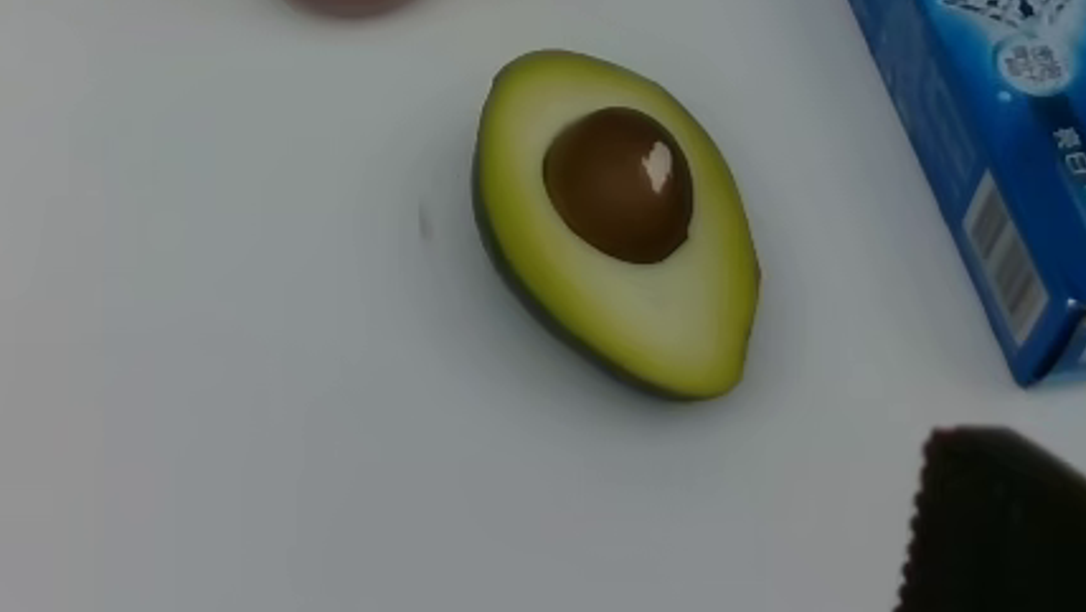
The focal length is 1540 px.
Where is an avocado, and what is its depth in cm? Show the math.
Pixel: (612, 222)
Edge pixels: (491, 92), (744, 346)
Span in pixels = sqrt((744 - 491)^2 + (346 - 92)^2) = 359 px
True span ≈ 8.1 cm
Depth = focal length * true span / span in pixels = 1540 * 8.1 / 359 = 34.7 cm
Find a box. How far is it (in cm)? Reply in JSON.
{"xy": [1033, 69], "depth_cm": 36.4}
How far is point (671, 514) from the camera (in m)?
0.351
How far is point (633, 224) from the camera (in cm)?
34.6
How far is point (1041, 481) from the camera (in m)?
0.105
